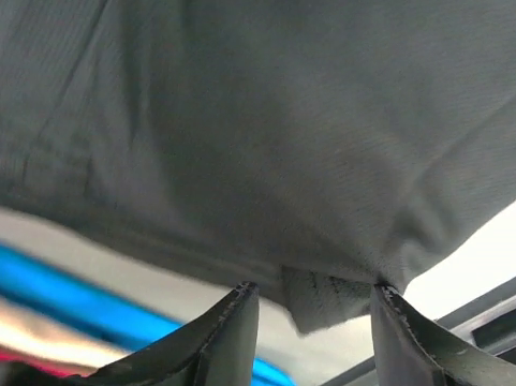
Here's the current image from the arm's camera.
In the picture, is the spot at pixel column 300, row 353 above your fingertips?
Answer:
No.
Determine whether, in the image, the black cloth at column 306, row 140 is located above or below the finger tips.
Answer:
Above.
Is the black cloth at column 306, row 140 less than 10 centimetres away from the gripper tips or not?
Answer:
Yes.
